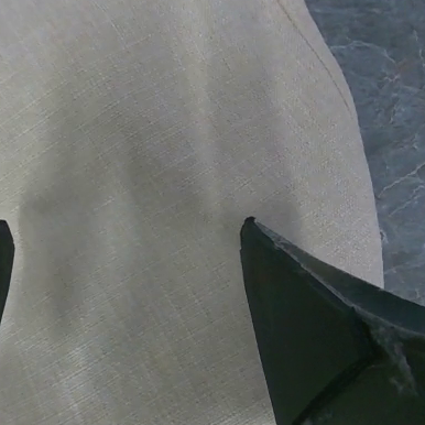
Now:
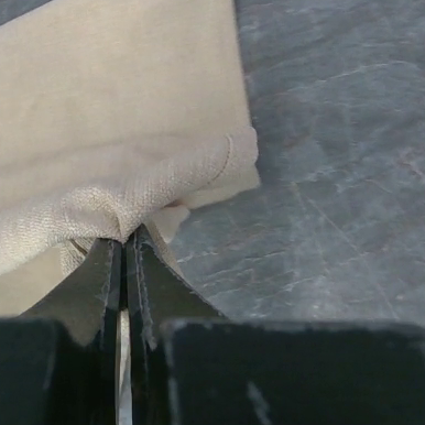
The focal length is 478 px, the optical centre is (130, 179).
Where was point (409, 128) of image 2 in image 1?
[370, 157]
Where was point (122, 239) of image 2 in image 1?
on the gripper
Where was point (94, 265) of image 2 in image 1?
on the gripper
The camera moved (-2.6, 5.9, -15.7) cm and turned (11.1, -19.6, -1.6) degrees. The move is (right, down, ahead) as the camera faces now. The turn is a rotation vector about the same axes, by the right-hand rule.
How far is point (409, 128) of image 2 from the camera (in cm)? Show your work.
In image 1: (370, 157)
Lens distortion: small
Corrected for the turn = (370, 157) rotated by (-11.1, 19.6, 1.6) degrees = (635, 270)
Disparity in x = 635 − 409 = 226 px
Pixels from centre = 635 − 130 = 505 px
Depth = (focal length × move right − pixels from centre × move ahead) ÷ disparity = (478 × (-2.6) − 505 × (-15.7)) ÷ 226 = (-1242.8 − (-7928.5)) ÷ 226 = 6685.7 ÷ 226 = 29.6 cm
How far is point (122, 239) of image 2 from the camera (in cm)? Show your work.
In image 1: it moves with the camera, so can't triangulate
Estimated depth ≈ 12.9 cm
